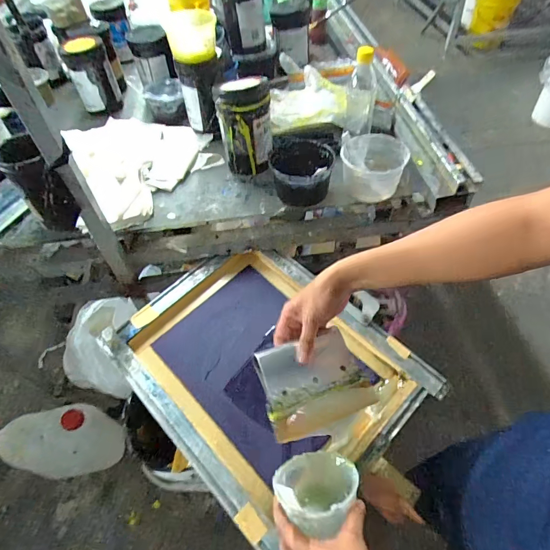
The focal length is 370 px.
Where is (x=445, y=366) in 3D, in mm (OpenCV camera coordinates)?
(795, 428, 1749)

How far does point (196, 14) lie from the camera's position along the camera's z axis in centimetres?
90.8

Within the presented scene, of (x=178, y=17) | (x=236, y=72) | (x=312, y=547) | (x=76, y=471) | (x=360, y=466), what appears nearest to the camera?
(x=312, y=547)

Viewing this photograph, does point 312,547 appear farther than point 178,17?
No

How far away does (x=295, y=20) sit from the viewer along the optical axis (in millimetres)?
1118

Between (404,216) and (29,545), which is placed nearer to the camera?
(404,216)

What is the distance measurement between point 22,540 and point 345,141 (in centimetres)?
150.8

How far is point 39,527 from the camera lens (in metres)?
1.191

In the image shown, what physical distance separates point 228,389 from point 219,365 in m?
0.050

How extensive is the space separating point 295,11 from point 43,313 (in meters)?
1.459

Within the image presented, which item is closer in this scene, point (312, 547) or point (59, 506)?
point (312, 547)

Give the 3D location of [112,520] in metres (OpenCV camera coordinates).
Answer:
(-0.515, 0.779, 1.188)

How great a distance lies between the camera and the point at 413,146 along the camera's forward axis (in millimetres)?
850

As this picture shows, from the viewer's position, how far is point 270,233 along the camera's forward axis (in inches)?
31.55

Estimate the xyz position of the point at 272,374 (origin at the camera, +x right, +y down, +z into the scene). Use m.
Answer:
(-0.004, 0.136, 0.512)

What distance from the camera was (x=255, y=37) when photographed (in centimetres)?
104.8

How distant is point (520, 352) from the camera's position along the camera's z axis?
65.38 inches

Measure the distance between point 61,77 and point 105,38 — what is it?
0.226 m

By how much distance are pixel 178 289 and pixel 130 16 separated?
1844mm

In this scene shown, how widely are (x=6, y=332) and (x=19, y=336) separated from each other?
4.7 cm

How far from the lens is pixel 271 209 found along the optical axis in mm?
776

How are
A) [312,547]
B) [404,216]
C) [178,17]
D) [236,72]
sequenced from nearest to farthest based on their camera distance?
[312,547]
[404,216]
[178,17]
[236,72]

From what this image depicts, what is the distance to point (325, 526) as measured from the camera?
0.432m
